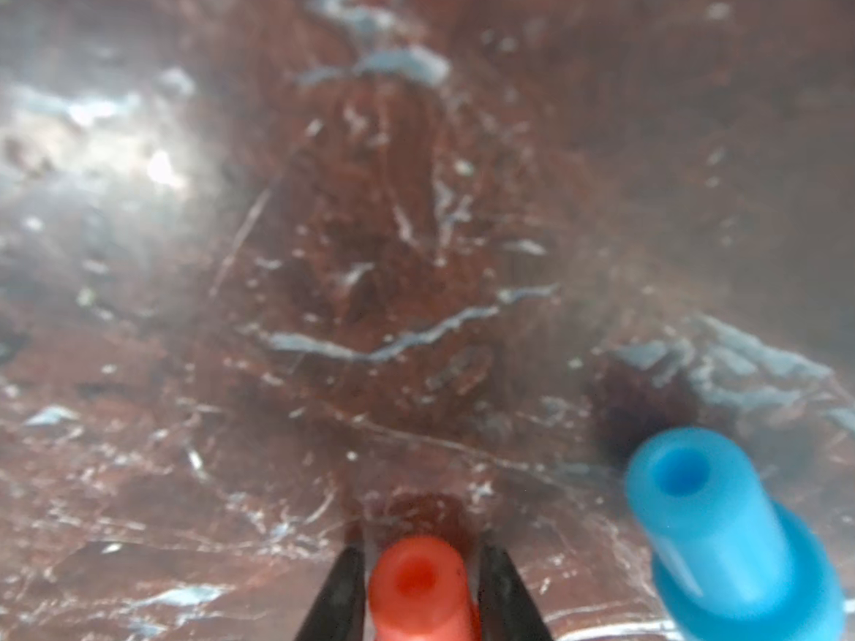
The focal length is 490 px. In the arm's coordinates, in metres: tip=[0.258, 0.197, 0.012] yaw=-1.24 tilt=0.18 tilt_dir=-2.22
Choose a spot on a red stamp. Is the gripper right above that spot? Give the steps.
Red stamp: at (417, 620)
Where the gripper would land: (423, 573)
Error right in the picture ≈ -0.003 m
Error up in the picture ≈ 0.006 m (measured parallel to the ground, though from here the point appears below the landing spot)
Picture right, in the arm's axes = (cos(yaw), sin(yaw)) = (cos(-1.24), sin(-1.24)) = (0.325, -0.946)
Picture up, in the arm's axes = (-sin(yaw), cos(yaw)) = (0.946, 0.325)
Move = error right × picture right + error up × picture up = -0.003 × (0.325, -0.946) + 0.006 × (0.946, 0.325) = (0.005, 0.005) m
Target = tip + move = (0.258, 0.197) + (0.005, 0.005) = (0.263, 0.202) m
Distance to move = √(0.005² + 0.005²) = 0.007 m
Lined up (within 0.02 m)? 0.007 < 0.02, so yes
